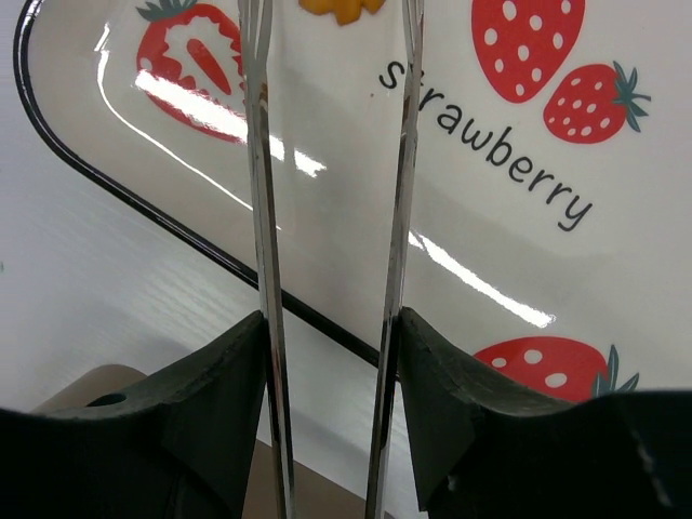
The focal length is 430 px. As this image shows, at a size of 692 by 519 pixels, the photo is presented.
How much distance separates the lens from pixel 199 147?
7.01 inches

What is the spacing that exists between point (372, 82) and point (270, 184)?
0.059 m

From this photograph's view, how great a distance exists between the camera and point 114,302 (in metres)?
0.191

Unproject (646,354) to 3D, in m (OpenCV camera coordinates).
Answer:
(0.138, 0.042, 0.196)

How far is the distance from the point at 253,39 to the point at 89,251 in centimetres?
11.5

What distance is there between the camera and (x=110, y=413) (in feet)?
0.203

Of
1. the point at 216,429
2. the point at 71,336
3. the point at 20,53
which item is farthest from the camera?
the point at 71,336

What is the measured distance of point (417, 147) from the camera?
180mm

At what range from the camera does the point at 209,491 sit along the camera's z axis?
3.21 inches

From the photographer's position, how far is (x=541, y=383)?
19.8 centimetres

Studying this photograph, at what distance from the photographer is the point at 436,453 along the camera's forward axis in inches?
3.18

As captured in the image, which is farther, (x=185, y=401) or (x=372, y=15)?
(x=372, y=15)

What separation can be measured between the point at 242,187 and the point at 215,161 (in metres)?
0.015

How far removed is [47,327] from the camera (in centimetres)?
19.2

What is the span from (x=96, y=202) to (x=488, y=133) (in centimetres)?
17.0

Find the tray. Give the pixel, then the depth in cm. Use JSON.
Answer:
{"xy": [335, 195], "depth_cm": 18.2}

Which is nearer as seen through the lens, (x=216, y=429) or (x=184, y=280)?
(x=216, y=429)

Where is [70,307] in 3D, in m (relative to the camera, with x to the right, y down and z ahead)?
(-0.125, 0.020, 0.191)
